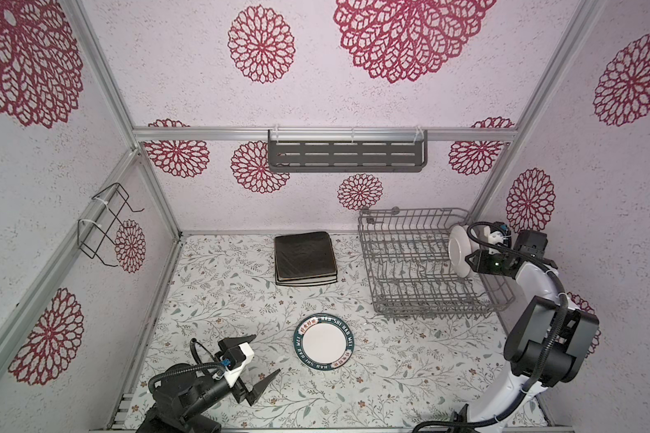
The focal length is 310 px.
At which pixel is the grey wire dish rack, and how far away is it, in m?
(406, 252), 1.180 m
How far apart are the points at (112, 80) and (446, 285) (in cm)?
119.0
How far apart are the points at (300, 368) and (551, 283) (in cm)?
63.5
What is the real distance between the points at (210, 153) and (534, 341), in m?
0.991
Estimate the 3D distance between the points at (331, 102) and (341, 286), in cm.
58.3
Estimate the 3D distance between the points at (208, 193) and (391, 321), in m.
0.791
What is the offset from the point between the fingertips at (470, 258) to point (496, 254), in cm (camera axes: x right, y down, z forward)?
1.1, -0.9, -11.7
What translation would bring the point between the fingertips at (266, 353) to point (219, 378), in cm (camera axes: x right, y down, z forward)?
-7.3, 1.4, -10.9
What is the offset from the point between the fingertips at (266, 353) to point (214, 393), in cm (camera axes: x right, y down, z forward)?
-8.7, 4.8, -9.4
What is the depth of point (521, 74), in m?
0.841
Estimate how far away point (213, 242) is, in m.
1.213
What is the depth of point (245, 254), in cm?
116.6
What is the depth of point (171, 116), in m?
0.920
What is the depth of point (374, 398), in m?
0.834
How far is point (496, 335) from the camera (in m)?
0.957
